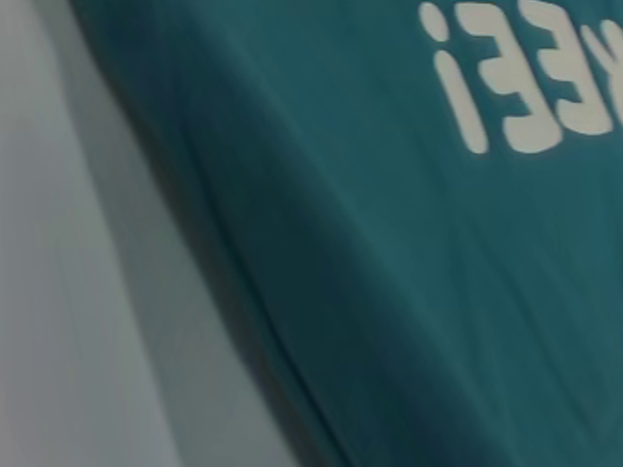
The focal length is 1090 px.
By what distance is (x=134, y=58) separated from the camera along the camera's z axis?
24.1 cm

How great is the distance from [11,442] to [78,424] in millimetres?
14

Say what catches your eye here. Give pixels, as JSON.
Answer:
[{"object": "shirt", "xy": [488, 309]}]

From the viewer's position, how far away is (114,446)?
21.5 cm

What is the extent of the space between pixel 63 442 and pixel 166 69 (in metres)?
0.082

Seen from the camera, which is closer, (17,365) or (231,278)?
(17,365)

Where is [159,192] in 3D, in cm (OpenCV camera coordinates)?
(-3.4, -0.9, 24.6)

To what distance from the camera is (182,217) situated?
247 millimetres

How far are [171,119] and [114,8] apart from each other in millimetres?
28

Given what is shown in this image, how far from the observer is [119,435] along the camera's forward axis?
216mm

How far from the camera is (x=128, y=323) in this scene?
22.7cm

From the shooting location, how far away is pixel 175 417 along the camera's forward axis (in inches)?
8.91

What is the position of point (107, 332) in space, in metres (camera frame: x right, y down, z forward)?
(-0.041, 0.020, 0.224)

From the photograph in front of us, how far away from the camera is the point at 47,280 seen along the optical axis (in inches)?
8.66

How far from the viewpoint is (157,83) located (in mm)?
240

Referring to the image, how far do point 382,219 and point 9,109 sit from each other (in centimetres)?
10.1
